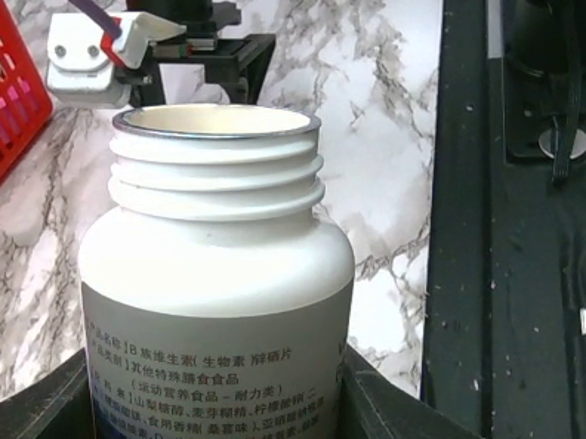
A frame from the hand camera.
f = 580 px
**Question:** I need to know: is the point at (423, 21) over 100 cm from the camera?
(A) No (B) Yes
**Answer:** (A) No

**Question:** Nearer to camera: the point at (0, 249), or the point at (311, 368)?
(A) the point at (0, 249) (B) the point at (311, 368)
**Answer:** (B) the point at (311, 368)

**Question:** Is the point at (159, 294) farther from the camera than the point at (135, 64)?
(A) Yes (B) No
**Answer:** (B) No

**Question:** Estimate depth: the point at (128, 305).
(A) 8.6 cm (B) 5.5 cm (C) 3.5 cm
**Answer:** (A) 8.6 cm

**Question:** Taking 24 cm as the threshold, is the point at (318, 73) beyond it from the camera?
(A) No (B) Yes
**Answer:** (B) Yes

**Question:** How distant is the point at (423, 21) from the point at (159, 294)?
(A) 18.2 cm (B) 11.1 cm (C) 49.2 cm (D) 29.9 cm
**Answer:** (C) 49.2 cm

